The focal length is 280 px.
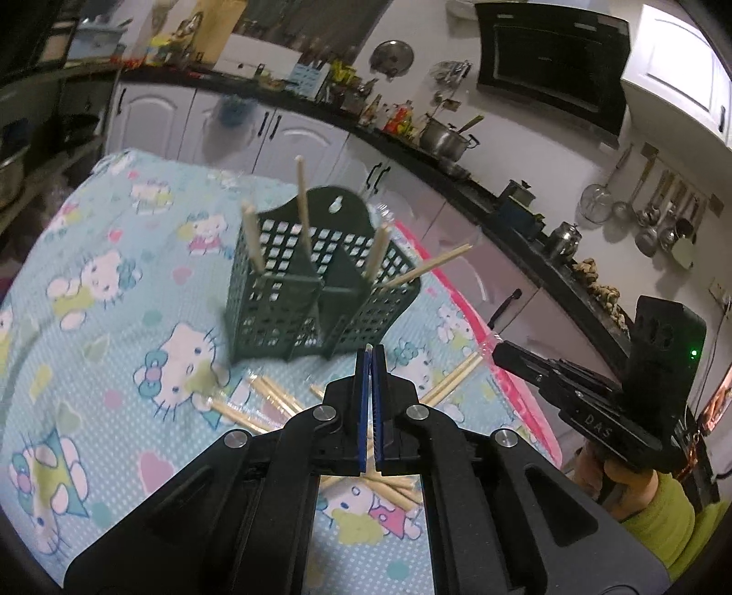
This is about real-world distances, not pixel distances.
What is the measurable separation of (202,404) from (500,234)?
0.678m

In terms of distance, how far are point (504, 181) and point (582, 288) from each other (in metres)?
0.752

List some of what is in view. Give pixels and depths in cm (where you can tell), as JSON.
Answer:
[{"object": "cloth-covered bench", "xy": [114, 320]}, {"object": "green caddy", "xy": [320, 293], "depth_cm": 23.0}]

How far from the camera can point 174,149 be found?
99.1 centimetres

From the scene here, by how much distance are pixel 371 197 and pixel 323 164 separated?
455mm

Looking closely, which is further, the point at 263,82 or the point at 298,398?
the point at 263,82

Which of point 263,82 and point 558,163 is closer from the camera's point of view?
point 558,163

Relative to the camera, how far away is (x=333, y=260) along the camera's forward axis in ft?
0.984

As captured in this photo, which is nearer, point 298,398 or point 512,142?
point 298,398

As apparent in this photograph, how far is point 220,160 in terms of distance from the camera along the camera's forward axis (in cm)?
115.1

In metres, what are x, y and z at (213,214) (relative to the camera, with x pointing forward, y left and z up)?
(0.409, 0.254, 0.127)

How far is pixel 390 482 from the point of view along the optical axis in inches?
8.21

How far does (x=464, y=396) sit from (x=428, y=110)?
74.40 inches

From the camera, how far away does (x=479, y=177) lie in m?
1.315

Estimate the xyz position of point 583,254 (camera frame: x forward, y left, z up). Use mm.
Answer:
(876, -875, 147)

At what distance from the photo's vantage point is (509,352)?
0.588 feet

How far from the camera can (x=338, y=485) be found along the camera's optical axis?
0.196 meters

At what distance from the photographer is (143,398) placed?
0.546ft
